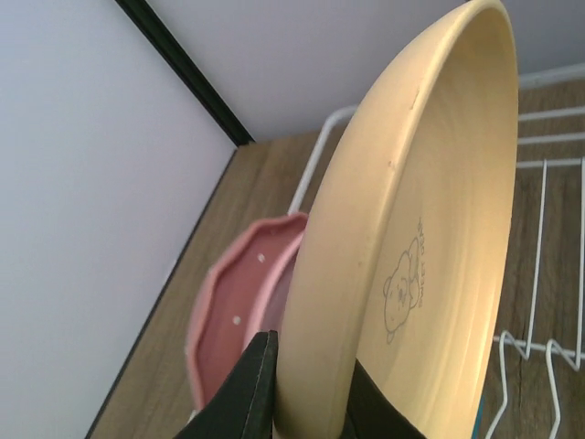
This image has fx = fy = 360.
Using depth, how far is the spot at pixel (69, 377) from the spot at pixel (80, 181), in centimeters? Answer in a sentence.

In the real scene, the spot at pixel (69, 377) and the spot at pixel (80, 181) are separated by 28.2 cm, point to point.

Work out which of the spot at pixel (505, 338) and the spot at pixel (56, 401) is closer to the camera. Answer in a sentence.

In the comparison between the spot at pixel (505, 338) and the spot at pixel (56, 401), the closer to the camera is the spot at pixel (505, 338).

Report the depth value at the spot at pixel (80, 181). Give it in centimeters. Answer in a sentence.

The distance from the camera to the spot at pixel (80, 181) is 52.6 cm.

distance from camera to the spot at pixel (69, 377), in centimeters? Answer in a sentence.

From where the picture was taken, the spot at pixel (69, 377) is about 50.4 cm away.

